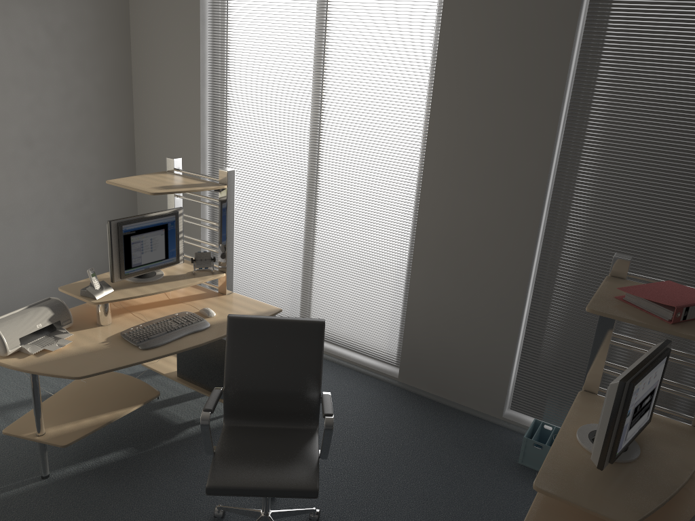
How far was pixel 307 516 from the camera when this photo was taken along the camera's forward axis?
3167mm

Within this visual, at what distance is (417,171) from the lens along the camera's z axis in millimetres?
4059

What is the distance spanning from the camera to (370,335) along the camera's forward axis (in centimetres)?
460

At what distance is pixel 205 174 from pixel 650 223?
11.2ft

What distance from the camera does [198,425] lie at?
12.6 ft

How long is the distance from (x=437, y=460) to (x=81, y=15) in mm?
4177

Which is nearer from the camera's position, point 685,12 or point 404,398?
point 685,12

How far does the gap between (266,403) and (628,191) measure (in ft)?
7.59

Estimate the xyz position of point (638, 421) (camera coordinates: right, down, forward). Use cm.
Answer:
(115, 64, 239)

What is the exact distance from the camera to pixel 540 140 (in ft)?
11.6

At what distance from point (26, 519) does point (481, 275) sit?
2.90 metres

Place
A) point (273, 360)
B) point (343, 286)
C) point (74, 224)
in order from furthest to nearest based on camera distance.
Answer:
1. point (74, 224)
2. point (343, 286)
3. point (273, 360)

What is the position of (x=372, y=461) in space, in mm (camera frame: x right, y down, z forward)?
(149, 1214, 3631)

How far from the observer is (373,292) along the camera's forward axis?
14.8 feet

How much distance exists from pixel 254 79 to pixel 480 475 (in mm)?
3312

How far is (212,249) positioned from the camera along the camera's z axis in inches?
158

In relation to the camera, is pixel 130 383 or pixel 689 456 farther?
pixel 130 383

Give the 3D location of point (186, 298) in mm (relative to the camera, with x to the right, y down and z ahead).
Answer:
(-1040, 244, 3899)

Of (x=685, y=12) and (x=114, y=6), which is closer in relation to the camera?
(x=685, y=12)

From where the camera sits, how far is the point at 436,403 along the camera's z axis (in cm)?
429

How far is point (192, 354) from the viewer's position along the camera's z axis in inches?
156

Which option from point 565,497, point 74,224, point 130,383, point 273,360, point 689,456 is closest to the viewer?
point 565,497

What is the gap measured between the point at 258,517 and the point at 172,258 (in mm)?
1671
